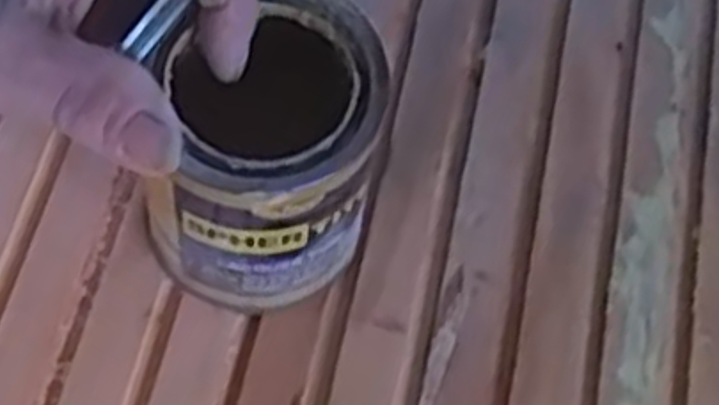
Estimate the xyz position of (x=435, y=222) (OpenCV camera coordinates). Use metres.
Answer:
(0.030, 0.008, 0.458)

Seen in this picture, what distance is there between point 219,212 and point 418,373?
0.380 ft

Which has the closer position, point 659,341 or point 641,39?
point 659,341

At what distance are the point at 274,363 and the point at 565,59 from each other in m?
0.185

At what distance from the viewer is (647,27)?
1.677 feet

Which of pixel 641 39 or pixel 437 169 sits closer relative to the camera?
pixel 437 169

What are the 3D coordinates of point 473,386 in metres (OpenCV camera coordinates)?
(0.042, 0.069, 0.440)

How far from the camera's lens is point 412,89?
1.617 ft

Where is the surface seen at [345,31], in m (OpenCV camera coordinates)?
(-0.005, -0.057, 0.377)

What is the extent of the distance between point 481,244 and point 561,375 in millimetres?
58

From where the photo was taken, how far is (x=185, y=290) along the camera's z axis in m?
0.437

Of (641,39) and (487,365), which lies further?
(641,39)

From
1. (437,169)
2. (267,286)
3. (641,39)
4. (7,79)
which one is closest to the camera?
(7,79)

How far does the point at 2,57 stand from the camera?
0.335 m

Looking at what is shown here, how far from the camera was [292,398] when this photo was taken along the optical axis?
1.387 ft

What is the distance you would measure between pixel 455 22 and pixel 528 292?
12.7 centimetres

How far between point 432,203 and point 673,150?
113 mm

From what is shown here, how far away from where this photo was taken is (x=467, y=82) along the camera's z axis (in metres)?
0.496

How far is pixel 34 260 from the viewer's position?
1.449ft

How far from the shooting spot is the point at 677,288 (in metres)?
0.458

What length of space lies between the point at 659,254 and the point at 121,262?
8.37 inches

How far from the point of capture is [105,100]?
341 mm

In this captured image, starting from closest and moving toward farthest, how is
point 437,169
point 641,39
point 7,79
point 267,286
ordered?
1. point 7,79
2. point 267,286
3. point 437,169
4. point 641,39
